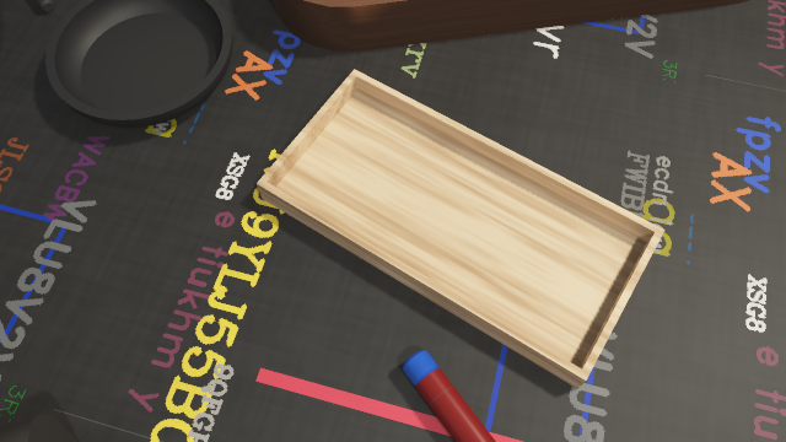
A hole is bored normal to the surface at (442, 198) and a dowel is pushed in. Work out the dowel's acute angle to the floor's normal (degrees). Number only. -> 0
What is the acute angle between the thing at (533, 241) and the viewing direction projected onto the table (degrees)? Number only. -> 56
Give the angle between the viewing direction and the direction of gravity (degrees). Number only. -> 27
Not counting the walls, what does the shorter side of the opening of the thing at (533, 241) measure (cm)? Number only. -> 6.4
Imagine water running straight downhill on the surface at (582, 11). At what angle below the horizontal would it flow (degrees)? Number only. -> 90
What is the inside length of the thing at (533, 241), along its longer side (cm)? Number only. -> 14.0
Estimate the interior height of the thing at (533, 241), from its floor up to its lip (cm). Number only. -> 1.0
